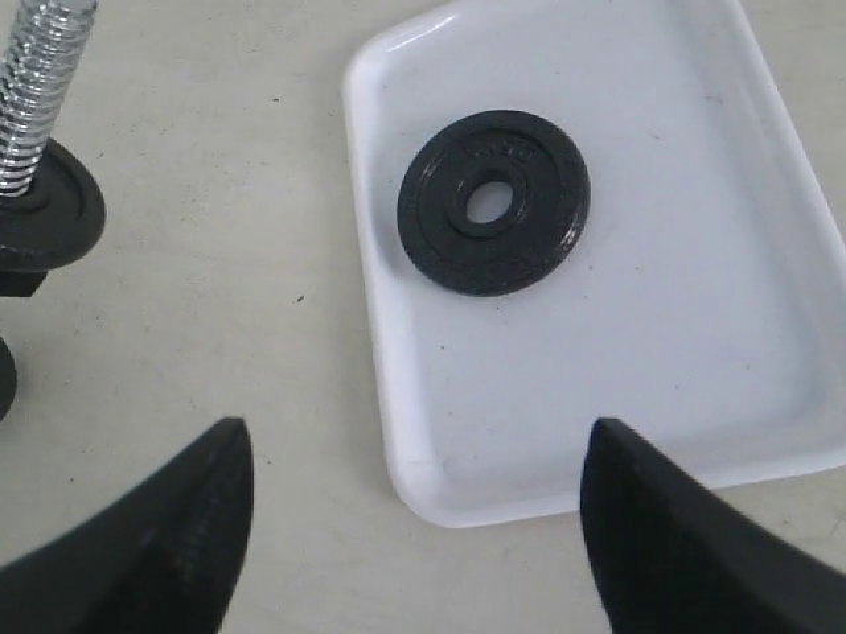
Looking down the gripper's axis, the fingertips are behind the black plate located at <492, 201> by 21cm.
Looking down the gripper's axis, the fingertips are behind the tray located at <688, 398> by 13cm.
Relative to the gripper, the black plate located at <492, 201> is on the right.
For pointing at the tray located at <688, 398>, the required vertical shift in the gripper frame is down.
